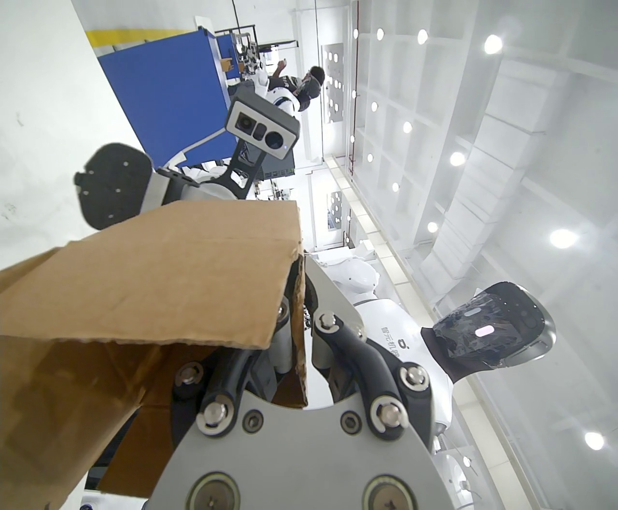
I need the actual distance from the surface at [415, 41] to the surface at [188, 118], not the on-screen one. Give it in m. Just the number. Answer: 5.00
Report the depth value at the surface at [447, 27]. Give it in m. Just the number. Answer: 3.27
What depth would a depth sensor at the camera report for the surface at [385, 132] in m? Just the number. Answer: 5.42
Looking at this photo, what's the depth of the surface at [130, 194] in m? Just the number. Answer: 0.16
